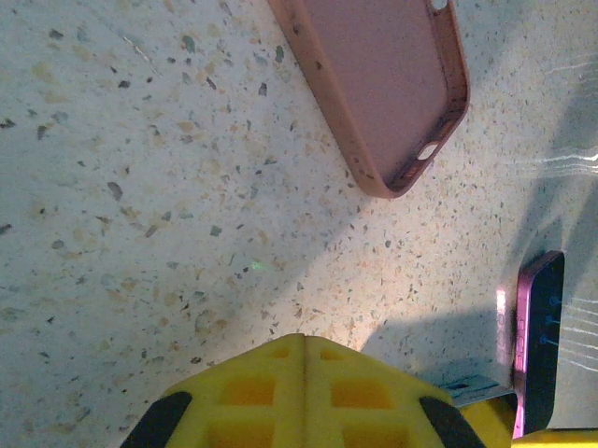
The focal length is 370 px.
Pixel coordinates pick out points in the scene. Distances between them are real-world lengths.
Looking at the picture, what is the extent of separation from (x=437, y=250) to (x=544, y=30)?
180mm

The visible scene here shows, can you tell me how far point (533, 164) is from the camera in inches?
9.52

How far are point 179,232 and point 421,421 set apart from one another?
0.209 feet

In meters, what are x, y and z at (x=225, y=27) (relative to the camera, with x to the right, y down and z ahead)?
(-0.018, -0.049, 0.090)

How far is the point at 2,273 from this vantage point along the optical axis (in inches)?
2.59

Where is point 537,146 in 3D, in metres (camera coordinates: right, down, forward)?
(0.162, -0.053, 0.244)

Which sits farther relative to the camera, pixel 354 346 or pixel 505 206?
pixel 505 206

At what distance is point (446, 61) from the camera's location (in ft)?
0.492

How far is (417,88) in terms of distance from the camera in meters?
0.141

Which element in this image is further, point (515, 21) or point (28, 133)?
point (515, 21)

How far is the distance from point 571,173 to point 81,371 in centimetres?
36.6

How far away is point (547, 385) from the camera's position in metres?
0.276

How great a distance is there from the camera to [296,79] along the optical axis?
0.106 m

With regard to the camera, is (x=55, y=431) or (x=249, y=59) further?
(x=249, y=59)

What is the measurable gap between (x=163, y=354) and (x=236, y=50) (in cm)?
7.8

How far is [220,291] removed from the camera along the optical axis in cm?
9.6

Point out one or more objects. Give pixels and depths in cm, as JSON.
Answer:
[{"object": "pink phone case", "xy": [378, 84], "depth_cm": 12.6}, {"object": "purple-edged phone", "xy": [537, 346], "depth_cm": 25.0}]

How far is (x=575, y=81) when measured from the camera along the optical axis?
11.33 inches
